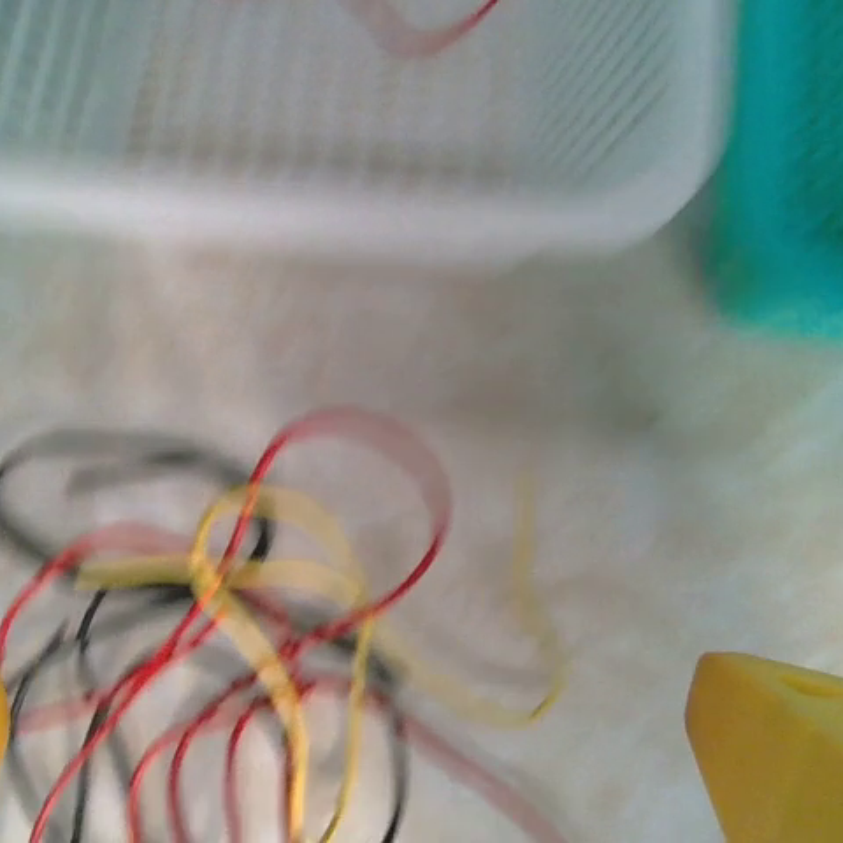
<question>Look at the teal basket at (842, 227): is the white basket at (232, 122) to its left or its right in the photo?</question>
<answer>left</answer>
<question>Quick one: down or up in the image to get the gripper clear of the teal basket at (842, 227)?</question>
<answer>down</answer>
